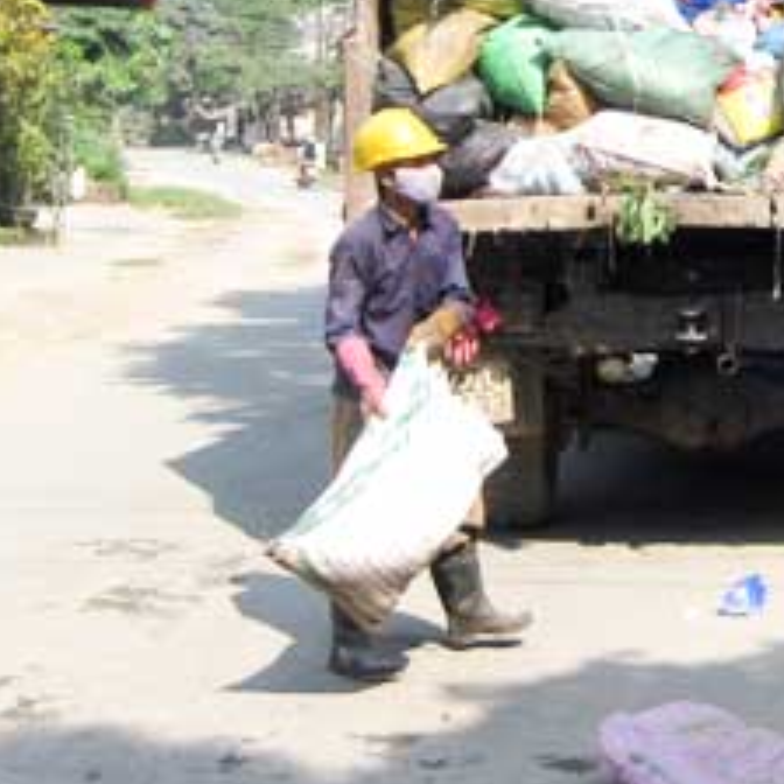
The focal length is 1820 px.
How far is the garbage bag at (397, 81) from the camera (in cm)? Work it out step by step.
Opposite edges: (383, 55), (383, 107)
Real size ≈ 18.3 cm
Size in pixels = 107 - 55 = 52 px
Depth = focal length * real size / size in pixels = 1820 * 18.3 / 52 = 640.5 cm
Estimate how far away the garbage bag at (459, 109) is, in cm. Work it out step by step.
Opposite edges: (430, 127), (483, 85)
Real size ≈ 22.9 cm
Size in pixels = sqrt((483 - 430)^2 + (127 - 85)^2) = 68 px
Depth = focal length * real size / size in pixels = 1820 * 22.9 / 68 = 612.9 cm
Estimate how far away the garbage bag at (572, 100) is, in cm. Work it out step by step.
Opposite edges: (561, 62), (561, 131)
Real size ≈ 23.8 cm
Size in pixels = 131 - 62 = 69 px
Depth = focal length * real size / size in pixels = 1820 * 23.8 / 69 = 627.8 cm
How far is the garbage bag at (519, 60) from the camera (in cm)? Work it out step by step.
Opposite edges: (520, 14), (519, 117)
Real size ≈ 35.8 cm
Size in pixels = sqrt((520 - 519)^2 + (117 - 14)^2) = 103 px
Depth = focal length * real size / size in pixels = 1820 * 35.8 / 103 = 632.6 cm
